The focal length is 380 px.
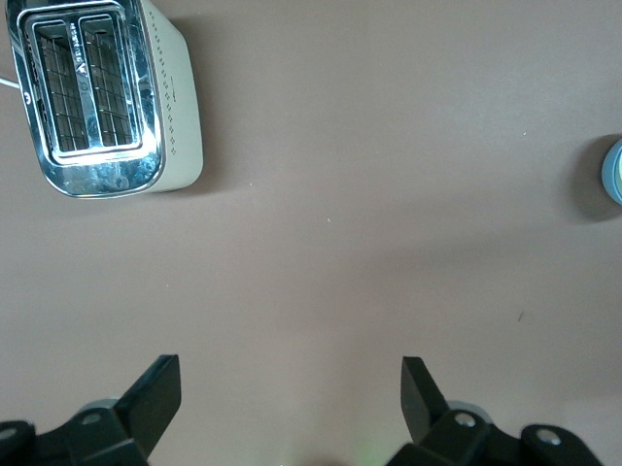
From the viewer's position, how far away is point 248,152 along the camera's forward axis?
0.603 m

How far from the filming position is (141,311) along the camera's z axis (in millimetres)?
647

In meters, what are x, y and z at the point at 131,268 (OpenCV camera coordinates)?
(-0.309, 0.053, 0.635)

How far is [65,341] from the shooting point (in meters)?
0.657

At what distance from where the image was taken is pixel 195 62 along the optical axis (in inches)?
22.92

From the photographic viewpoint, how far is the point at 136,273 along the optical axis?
636 millimetres

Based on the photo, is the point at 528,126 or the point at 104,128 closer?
the point at 104,128

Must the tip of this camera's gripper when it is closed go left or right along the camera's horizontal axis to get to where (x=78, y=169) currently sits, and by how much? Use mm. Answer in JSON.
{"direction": "left", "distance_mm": 269}

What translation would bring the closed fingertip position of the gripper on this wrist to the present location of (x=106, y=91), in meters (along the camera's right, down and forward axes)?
(-0.235, -0.235, 0.278)

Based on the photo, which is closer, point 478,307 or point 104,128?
point 104,128

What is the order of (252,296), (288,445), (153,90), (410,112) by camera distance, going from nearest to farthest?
1. (153,90)
2. (410,112)
3. (252,296)
4. (288,445)

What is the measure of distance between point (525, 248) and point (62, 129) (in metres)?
0.695

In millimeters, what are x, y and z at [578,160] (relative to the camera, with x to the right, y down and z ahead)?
(426, -123, 601)

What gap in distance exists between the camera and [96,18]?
41.5 cm

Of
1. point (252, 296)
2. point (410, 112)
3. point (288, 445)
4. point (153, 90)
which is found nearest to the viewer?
point (153, 90)

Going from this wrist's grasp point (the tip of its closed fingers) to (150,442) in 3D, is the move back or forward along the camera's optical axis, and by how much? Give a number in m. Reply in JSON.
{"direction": "back", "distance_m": 0.041}

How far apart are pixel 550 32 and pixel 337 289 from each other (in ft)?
1.705

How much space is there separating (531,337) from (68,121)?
0.772 metres

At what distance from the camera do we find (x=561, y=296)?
638 mm

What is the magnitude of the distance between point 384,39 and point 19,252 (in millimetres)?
693

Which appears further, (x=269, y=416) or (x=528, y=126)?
(x=269, y=416)

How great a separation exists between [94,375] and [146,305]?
167 millimetres

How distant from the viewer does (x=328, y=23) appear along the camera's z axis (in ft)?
1.875

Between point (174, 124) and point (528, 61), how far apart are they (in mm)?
534

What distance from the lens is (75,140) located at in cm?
46.2

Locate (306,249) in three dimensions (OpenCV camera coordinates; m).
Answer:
(-0.012, 0.021, 0.628)

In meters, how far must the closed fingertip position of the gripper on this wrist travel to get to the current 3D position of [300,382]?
0.539
